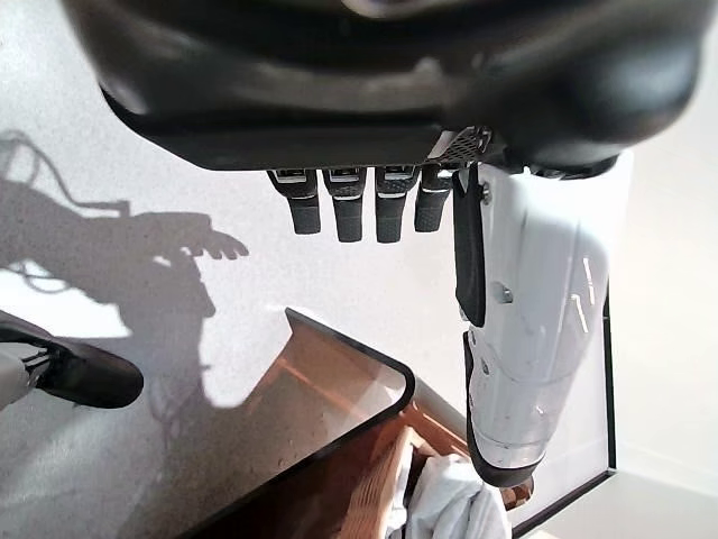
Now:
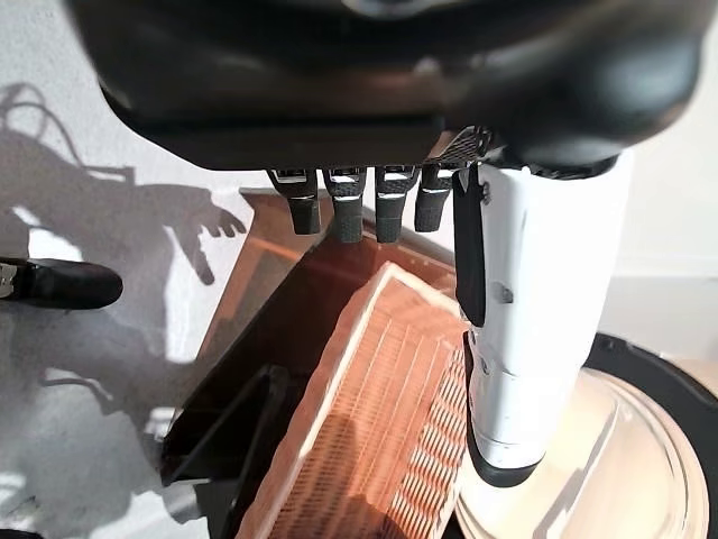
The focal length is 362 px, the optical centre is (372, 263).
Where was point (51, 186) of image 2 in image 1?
[119, 274]
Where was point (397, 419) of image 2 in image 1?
out of view
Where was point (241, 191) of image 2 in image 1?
[287, 311]
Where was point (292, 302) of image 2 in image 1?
[327, 470]
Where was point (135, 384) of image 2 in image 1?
[107, 505]
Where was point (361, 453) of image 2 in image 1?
out of view
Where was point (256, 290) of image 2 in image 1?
[268, 417]
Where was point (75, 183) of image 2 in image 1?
[143, 276]
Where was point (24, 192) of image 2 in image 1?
[93, 275]
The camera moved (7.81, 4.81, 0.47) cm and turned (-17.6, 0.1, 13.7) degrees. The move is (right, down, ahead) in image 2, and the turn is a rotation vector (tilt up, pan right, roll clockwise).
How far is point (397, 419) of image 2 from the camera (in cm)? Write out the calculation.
Same point in image 1: out of view, so can't triangulate
Depth by eye ~ 43.5 cm
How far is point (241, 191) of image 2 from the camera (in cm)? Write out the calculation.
Same point in image 1: (287, 311)
Lens distortion: small
Without the rotation = (287, 311) rotated by (17.6, -0.1, -13.7) degrees = (287, 219)
Disparity in x = 287 - 241 = 46 px
Pixels from centre = 287 - 372 = -85 px
Depth = (focal length * move right - pixels from centre * move ahead) / disparity = (362 * 7.81 - (-85) * 0.47) / 46 = (2827.22 - (-39.95)) / 46 = 2867.17 / 46 = 62.3 cm
